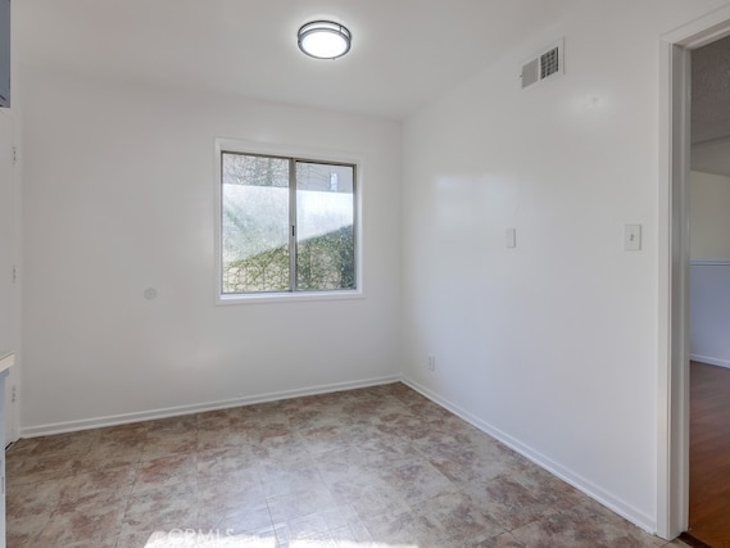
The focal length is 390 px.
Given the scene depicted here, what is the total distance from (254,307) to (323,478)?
5.25ft

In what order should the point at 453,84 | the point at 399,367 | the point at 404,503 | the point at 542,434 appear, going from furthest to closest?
the point at 399,367, the point at 453,84, the point at 542,434, the point at 404,503

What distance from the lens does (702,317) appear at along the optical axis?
15.3 ft

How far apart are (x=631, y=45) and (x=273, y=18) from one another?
185 cm

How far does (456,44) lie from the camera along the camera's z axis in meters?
2.46

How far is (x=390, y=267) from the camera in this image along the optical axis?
3876mm

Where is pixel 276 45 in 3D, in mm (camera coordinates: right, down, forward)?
(-564, -1451, 2449)

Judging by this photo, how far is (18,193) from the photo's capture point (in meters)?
2.61

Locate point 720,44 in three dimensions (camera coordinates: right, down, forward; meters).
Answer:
(2.06, -1.33, 2.28)

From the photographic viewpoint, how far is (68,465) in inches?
91.9

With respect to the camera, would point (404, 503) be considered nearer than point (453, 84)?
Yes

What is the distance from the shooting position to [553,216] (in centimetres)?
228

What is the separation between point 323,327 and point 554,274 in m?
2.06

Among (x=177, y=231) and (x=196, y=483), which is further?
(x=177, y=231)

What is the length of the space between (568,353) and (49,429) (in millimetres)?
3553

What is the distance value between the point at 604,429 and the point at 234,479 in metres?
2.04

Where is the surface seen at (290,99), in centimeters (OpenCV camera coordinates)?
(-64, -149, 329)

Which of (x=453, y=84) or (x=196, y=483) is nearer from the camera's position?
(x=196, y=483)

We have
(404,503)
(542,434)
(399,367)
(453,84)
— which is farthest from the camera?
(399,367)

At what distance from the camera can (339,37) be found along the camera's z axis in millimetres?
2258

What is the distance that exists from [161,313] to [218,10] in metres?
2.15

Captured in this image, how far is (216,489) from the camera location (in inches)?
82.6

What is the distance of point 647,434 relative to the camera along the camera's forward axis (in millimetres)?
1830
